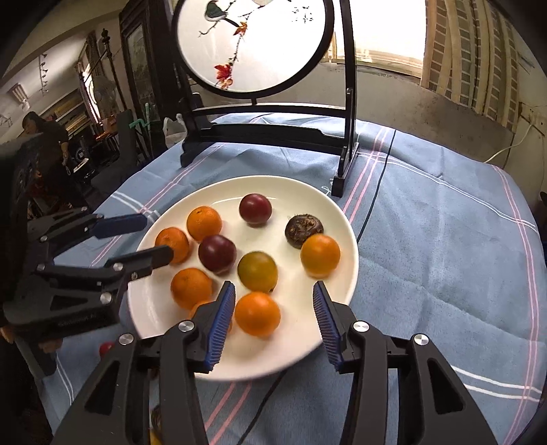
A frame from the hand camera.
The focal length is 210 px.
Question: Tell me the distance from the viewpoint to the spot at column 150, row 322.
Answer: 17.3 centimetres

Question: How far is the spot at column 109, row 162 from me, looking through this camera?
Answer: 258.3 centimetres

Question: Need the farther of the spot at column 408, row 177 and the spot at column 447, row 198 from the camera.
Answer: the spot at column 408, row 177

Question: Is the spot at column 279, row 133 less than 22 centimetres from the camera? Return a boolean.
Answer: false

